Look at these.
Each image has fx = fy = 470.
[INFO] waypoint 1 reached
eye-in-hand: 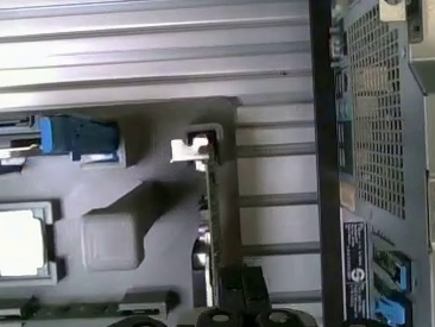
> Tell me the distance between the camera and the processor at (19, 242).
0.35 m.
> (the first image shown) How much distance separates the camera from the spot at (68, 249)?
0.37 m.
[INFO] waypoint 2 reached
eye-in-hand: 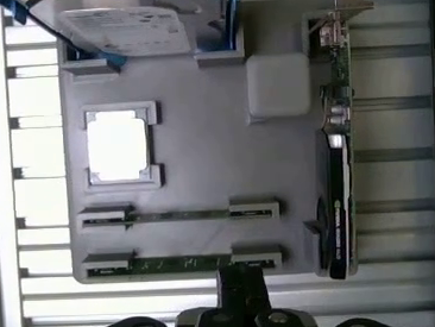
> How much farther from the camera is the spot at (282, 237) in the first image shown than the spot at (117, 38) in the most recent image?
0.09 m.
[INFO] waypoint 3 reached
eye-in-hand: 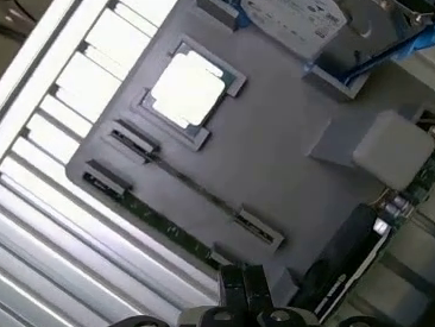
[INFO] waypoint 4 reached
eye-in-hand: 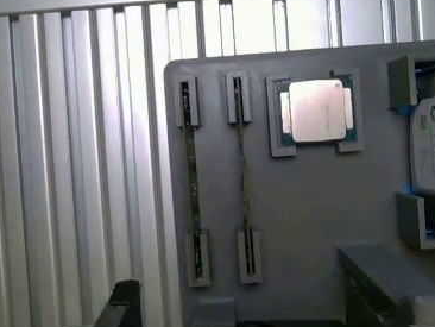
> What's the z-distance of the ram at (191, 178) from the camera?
0.34 m.
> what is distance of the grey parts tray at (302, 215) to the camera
0.34 m.
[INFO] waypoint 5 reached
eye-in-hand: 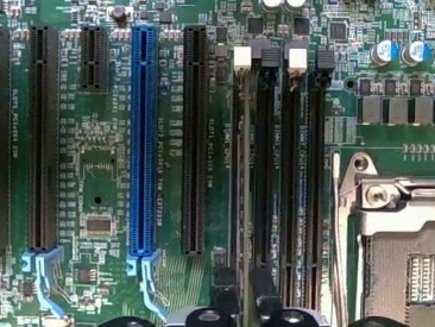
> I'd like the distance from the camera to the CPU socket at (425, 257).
0.19 m.
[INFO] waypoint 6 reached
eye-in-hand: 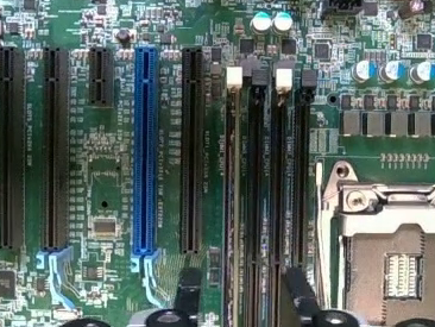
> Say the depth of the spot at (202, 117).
0.21 m.
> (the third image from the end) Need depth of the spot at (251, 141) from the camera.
0.34 m.
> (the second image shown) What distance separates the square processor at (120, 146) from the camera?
0.34 m.
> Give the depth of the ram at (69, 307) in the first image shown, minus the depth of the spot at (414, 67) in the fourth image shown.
0.07 m.
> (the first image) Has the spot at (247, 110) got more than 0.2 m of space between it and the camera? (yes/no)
Yes.
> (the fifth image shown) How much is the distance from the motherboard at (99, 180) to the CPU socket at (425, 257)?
0.14 m.
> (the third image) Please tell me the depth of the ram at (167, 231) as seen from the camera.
0.33 m.
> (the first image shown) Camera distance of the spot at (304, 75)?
0.36 m.
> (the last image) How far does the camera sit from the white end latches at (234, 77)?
0.19 m.
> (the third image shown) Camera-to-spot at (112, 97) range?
0.34 m.
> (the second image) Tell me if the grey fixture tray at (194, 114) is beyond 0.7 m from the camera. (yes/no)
No.
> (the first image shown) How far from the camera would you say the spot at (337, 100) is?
0.34 m.
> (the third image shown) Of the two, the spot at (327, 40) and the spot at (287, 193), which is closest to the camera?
The spot at (327, 40).
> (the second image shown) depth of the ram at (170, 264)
0.35 m.
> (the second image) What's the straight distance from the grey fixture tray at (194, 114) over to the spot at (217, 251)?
0.10 m.
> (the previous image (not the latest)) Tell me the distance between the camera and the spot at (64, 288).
0.19 m.
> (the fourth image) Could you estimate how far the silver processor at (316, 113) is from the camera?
0.32 m.
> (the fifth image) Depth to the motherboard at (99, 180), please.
0.19 m.
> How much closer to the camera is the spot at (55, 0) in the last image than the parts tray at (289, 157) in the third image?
0.14 m.
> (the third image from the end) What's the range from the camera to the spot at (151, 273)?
0.35 m.
